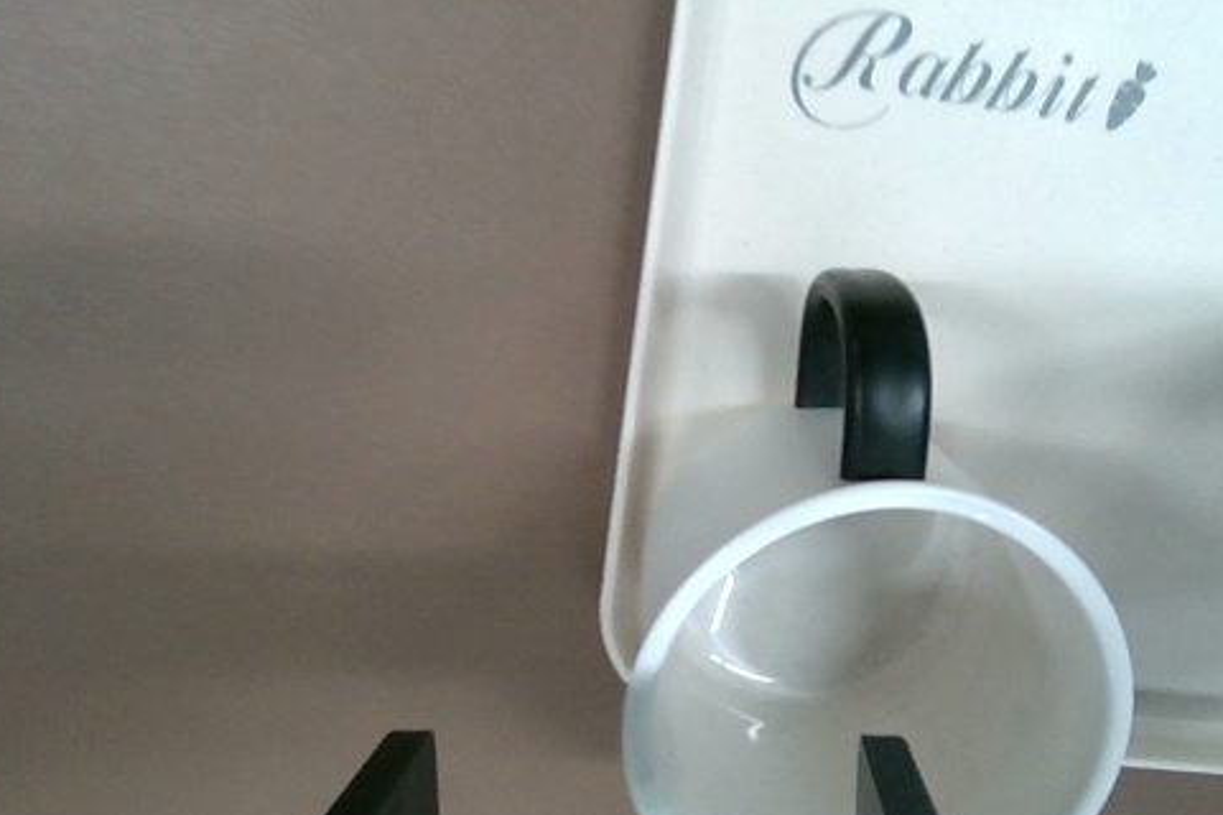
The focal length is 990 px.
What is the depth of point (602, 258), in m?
0.243
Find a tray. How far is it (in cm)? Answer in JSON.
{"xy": [1137, 113], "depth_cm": 23.7}
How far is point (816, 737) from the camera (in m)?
0.257
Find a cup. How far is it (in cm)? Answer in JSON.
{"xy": [842, 592], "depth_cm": 26.5}
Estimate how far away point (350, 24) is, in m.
0.225
